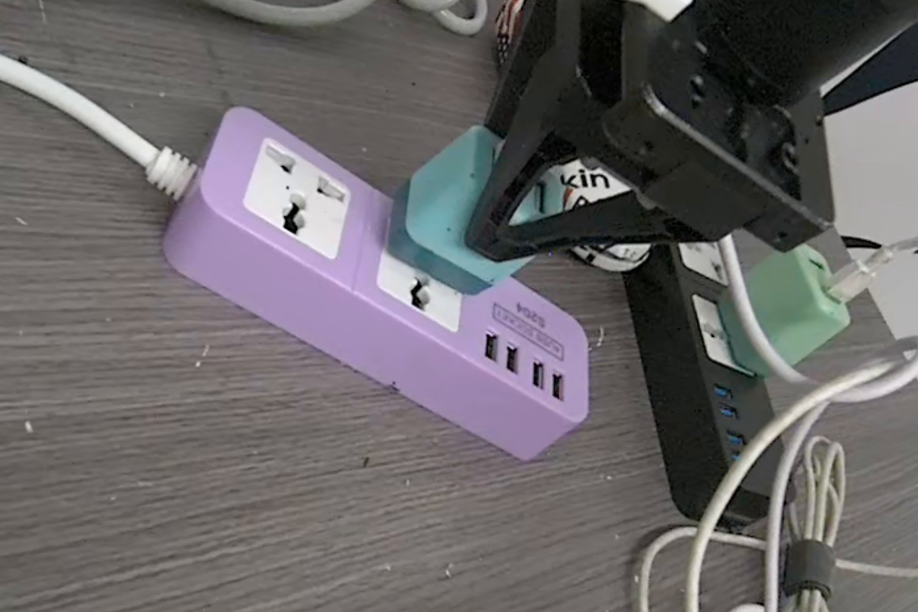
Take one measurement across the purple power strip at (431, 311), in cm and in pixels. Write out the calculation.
Physical size ≈ 15.6 cm
Edge pixels: (197, 181), (585, 396)
Size in the image = √((585 − 197)² + (396 − 181)²) = 444 px
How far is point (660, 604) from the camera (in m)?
0.36
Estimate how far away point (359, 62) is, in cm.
40.1
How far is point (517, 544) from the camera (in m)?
0.33
